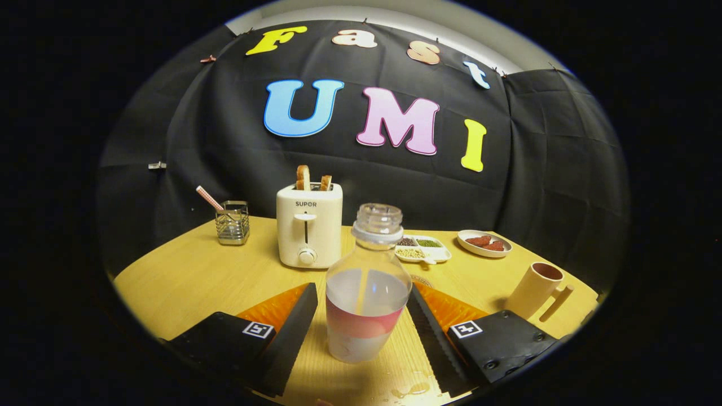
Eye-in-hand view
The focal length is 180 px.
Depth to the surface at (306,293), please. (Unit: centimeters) 11.9 cm
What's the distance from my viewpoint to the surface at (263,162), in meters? 0.567 m
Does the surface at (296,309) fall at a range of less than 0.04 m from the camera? nope
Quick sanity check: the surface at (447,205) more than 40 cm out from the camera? yep
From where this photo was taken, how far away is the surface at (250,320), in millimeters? 72 mm
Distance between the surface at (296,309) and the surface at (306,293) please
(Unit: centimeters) 2.4 cm
